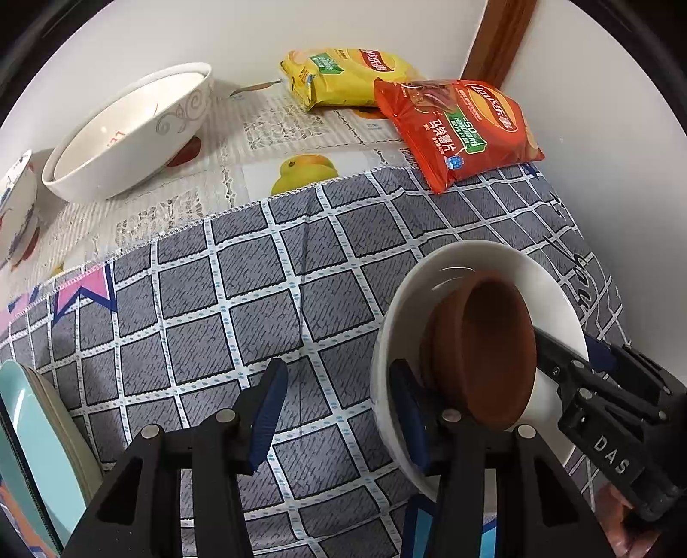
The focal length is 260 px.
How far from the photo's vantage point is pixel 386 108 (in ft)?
0.59

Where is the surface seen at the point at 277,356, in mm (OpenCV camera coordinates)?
(-32, 30, 134)

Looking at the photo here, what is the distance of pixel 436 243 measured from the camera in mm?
168

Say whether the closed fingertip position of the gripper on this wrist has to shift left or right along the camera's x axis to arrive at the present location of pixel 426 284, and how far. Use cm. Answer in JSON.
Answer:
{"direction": "right", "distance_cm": 3.7}

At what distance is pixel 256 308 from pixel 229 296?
0.062 ft

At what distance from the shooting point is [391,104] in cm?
17.8

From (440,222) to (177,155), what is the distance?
0.24m

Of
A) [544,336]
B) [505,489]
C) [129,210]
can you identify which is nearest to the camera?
[505,489]

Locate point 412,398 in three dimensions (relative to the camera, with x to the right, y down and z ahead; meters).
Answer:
(0.024, 0.033, 0.081)

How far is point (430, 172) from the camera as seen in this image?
17.3 centimetres

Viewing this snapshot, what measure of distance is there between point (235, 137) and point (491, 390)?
27.8 cm

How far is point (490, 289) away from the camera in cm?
10.6

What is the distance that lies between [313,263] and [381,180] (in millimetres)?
87

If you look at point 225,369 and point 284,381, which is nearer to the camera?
point 284,381

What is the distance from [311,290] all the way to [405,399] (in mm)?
85

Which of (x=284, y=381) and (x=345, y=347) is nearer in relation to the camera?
(x=284, y=381)

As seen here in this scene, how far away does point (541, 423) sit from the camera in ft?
0.33

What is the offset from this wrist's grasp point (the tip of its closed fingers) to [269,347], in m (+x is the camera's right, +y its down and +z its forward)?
(-0.037, -0.009, 0.005)

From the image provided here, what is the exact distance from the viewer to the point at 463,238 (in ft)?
0.57

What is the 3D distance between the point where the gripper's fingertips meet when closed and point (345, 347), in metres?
0.01

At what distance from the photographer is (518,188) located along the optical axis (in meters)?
0.22

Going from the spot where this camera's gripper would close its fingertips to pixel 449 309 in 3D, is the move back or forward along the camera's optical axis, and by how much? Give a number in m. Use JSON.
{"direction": "back", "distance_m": 0.036}

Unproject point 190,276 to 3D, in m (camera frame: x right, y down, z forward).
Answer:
(-0.092, -0.014, 0.145)

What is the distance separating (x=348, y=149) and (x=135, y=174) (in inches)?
7.05

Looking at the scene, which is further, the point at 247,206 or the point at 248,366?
the point at 247,206

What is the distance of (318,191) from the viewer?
0.17 meters

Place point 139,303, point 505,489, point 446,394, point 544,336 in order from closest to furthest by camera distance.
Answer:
point 505,489 < point 446,394 < point 544,336 < point 139,303
